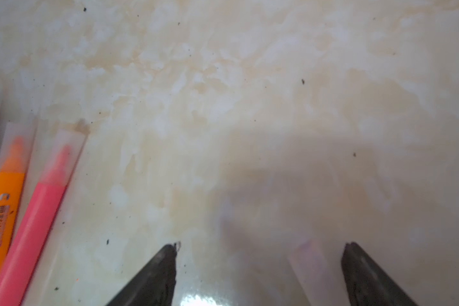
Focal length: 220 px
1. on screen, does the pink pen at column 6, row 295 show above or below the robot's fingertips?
below
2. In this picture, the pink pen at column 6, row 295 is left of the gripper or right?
left
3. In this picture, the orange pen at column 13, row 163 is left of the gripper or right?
left
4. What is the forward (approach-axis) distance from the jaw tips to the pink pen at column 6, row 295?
about 22 millimeters
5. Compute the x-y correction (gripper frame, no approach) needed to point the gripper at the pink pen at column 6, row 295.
165 millimeters left, 65 millimeters down
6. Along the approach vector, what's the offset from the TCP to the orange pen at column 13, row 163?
about 78 millimeters
